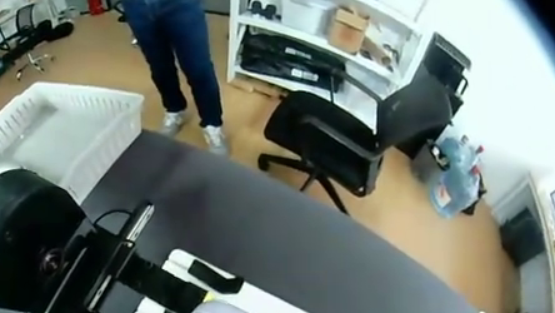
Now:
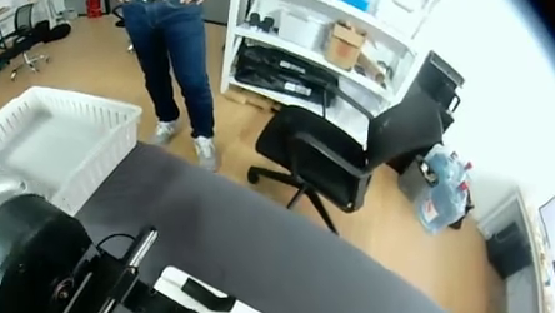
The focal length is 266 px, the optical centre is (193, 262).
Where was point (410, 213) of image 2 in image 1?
[423, 198]
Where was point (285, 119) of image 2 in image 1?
[292, 104]
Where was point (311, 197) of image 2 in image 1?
[322, 182]
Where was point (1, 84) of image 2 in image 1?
[7, 84]
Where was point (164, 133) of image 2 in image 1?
[172, 123]
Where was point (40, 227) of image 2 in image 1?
[26, 195]
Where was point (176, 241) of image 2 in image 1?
[182, 223]
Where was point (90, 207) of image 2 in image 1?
[96, 194]
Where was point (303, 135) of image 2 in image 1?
[310, 119]
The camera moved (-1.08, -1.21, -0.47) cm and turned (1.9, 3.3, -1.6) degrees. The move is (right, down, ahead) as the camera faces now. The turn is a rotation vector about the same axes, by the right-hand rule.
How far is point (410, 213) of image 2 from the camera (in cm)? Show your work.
Same point in image 1: (423, 198)
Lens distortion: too large to triangulate
Depth ≈ 141.0 cm
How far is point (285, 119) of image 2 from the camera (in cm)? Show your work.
Same point in image 1: (292, 104)
Lens distortion: too large to triangulate
Depth ≈ 103.3 cm
